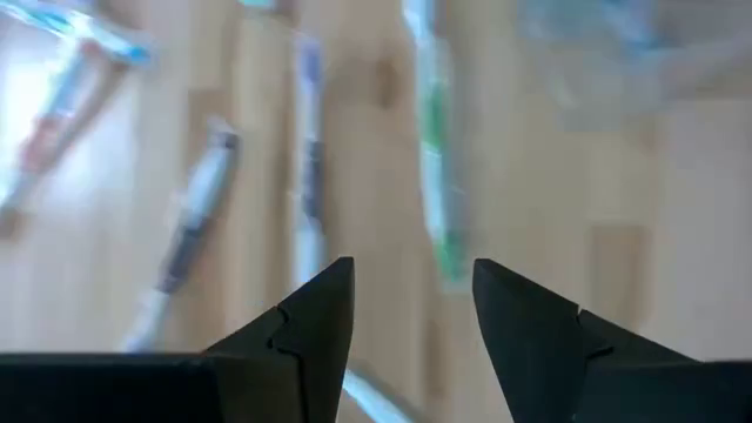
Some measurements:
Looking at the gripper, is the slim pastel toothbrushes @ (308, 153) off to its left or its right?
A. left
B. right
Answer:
A
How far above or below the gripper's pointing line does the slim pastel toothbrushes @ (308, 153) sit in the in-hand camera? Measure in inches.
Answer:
0.3 inches up
